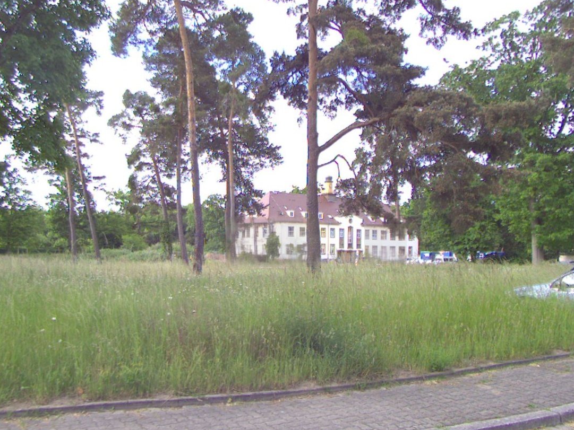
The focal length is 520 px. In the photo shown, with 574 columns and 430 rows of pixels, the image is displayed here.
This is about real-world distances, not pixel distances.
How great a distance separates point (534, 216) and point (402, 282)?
56.2m

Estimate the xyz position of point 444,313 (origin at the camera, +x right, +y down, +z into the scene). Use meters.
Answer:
(2.27, 1.40, 8.04)

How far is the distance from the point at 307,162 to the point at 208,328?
1264 cm

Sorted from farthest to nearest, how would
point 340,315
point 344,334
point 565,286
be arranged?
point 565,286 > point 340,315 > point 344,334

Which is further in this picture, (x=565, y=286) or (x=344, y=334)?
(x=565, y=286)

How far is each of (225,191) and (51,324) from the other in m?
47.1

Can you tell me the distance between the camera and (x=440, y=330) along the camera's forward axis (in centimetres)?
768

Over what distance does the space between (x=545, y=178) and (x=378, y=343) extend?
5966 cm

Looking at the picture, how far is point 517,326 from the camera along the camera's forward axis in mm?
8370

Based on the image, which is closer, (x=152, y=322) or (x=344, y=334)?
(x=152, y=322)

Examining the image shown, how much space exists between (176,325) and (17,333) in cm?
195

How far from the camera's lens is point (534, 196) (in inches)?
2339

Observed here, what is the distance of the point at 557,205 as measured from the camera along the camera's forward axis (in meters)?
56.3

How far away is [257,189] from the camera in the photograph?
58.9m

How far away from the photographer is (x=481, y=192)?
1592 cm

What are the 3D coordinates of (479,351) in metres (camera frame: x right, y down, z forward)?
(2.55, 1.78, 7.36)

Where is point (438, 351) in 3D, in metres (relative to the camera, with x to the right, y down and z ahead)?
(1.86, 1.65, 6.80)

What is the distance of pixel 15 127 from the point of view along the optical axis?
63.2 ft

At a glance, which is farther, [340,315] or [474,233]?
[474,233]

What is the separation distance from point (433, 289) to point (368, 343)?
1.67 meters

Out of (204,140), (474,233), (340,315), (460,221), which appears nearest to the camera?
(340,315)

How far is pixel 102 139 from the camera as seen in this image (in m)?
53.8

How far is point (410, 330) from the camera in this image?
7.53 m
